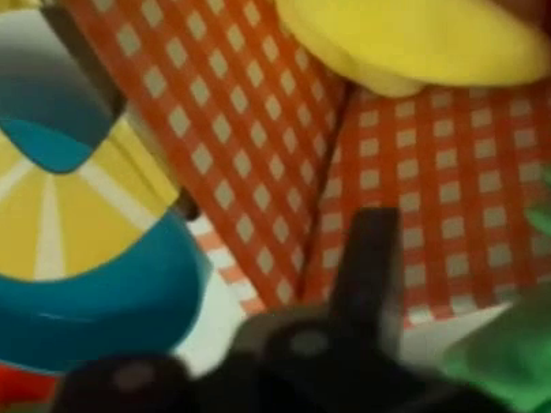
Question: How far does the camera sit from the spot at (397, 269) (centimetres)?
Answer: Around 14.3 centimetres.

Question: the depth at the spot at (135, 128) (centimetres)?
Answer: Around 21.4 centimetres.

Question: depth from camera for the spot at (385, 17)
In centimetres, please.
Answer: Around 22.6 centimetres.

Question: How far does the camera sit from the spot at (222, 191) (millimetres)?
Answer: Around 233 millimetres.

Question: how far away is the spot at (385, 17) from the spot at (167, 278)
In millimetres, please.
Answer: Around 162 millimetres.

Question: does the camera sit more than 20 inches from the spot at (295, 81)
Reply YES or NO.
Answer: NO.

